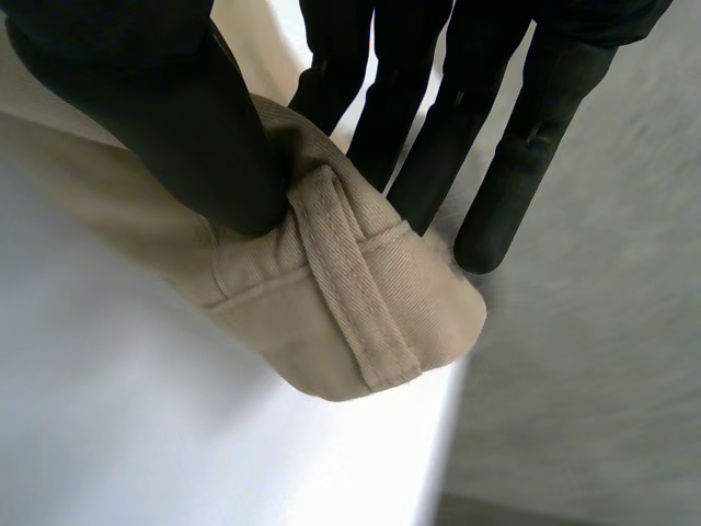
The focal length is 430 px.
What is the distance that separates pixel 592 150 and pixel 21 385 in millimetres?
704

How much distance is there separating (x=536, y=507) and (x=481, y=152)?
95.4cm

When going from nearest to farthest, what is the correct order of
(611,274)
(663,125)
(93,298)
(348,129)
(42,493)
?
(42,493)
(93,298)
(348,129)
(663,125)
(611,274)

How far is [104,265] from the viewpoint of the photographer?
168mm

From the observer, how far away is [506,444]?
1.022 m

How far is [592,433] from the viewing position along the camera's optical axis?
90.5 cm

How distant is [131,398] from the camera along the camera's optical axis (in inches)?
6.32

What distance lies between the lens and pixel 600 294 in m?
0.736

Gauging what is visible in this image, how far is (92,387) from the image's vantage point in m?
0.151

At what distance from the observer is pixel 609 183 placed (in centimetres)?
64.1

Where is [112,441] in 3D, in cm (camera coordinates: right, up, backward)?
(-8.3, -6.4, -15.1)

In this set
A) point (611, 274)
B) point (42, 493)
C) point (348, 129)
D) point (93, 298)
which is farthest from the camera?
point (611, 274)

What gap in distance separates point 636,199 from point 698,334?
0.271m

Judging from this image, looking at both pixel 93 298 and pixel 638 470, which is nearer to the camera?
pixel 93 298

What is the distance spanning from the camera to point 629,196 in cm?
64.0

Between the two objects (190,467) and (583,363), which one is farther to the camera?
(583,363)

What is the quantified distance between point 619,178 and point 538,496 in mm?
851

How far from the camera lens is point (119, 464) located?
0.493 ft

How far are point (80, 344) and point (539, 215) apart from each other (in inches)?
27.43

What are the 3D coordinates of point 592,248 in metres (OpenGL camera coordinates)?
(0.401, 0.018, -0.701)

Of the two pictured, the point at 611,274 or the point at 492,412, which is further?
the point at 492,412

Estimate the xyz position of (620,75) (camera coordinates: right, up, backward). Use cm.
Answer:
(36.4, 24.5, -56.8)

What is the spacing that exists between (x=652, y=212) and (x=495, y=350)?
0.388 metres
